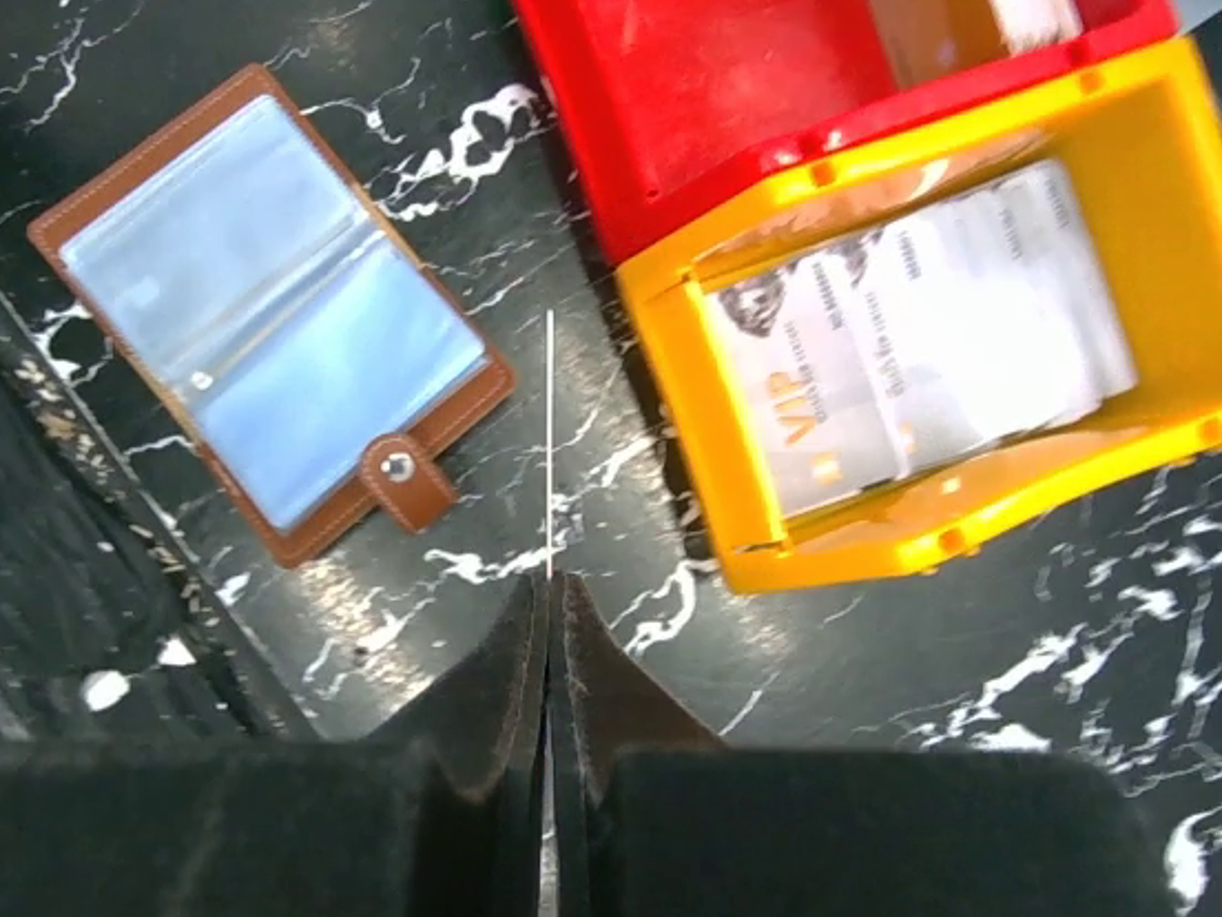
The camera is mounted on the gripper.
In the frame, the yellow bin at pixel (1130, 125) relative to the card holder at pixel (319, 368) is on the right.
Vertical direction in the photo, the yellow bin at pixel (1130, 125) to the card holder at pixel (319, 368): down.
